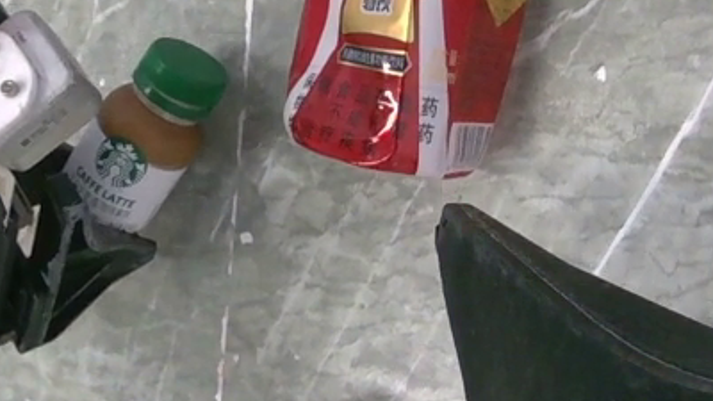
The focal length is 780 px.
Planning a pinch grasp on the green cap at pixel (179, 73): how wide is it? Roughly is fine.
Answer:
It measures about 4 centimetres.
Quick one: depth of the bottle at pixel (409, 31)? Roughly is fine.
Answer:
Depth: 26 centimetres.
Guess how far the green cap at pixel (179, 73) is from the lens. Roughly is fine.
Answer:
Estimated at 35 centimetres.
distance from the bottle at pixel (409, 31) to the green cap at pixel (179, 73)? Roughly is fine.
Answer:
It comes to 12 centimetres.
